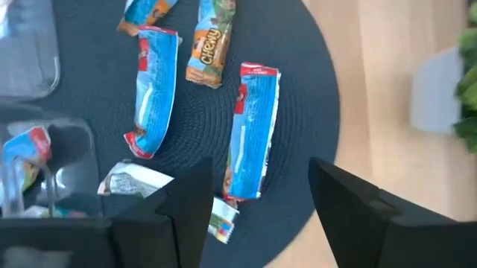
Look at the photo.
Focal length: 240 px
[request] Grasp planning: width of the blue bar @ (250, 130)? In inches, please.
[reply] 1.5 in.
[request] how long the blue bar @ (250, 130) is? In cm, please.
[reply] 12.7 cm.
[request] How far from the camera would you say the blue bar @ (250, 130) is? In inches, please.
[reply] 8.7 in.
